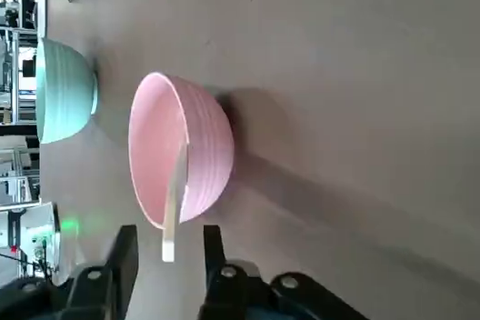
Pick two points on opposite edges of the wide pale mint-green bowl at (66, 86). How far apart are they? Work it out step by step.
Actual size: about 16.2 cm
Edge pixels: (67, 46), (67, 136)
Size in the image = 136 - 46 = 90 px
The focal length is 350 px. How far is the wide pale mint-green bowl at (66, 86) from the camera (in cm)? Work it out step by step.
Distance = focal length * actual size / size in the image = 350 * 16.2 / 90 = 63.0 cm
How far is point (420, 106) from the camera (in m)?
0.154
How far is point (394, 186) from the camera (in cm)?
16.4
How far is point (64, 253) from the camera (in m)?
1.076
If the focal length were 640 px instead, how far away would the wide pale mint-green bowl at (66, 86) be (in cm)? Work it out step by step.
Distance = focal length * actual size / size in the image = 640 * 16.2 / 90 = 115.2 cm
